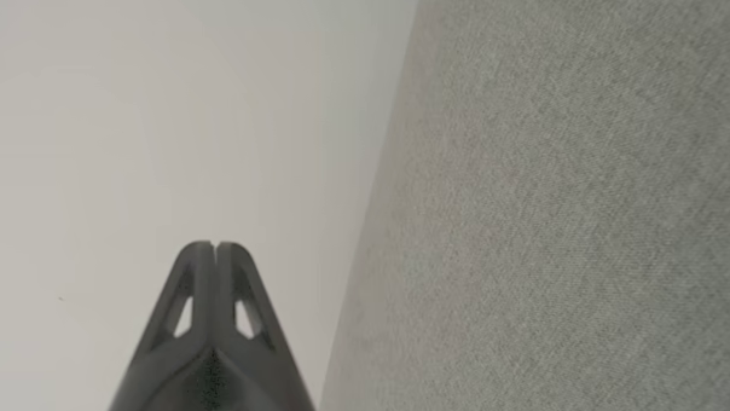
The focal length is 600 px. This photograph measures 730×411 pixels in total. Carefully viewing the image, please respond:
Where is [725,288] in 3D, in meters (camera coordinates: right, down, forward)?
(0.080, 0.018, 0.162)

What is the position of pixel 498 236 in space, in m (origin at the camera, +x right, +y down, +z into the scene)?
(0.050, 0.012, 0.256)

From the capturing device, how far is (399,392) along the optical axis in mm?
371

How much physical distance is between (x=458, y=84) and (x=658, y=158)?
0.124 m

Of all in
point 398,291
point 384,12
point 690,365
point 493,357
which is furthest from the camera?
point 384,12

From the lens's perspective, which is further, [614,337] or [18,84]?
[18,84]

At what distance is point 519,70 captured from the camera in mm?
238

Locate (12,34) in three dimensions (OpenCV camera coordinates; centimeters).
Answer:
(-29.5, -14.5, 44.7)

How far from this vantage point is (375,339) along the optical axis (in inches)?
16.18

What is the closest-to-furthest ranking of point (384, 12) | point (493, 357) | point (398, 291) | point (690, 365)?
point (690, 365)
point (493, 357)
point (398, 291)
point (384, 12)

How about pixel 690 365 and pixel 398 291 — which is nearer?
pixel 690 365

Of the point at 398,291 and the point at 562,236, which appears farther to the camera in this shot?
the point at 398,291

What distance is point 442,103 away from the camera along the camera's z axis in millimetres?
305

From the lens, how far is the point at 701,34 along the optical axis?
163mm

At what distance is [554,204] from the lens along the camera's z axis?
0.723ft

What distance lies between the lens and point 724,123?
0.521ft

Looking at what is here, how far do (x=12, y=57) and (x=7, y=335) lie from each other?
32.7cm

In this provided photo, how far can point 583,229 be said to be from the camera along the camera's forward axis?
20.8 cm

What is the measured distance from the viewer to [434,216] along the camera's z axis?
0.313 metres

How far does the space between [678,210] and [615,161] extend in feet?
0.082

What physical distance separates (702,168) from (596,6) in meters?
0.061

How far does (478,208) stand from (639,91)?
0.322 feet

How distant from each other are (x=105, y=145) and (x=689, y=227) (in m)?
0.477
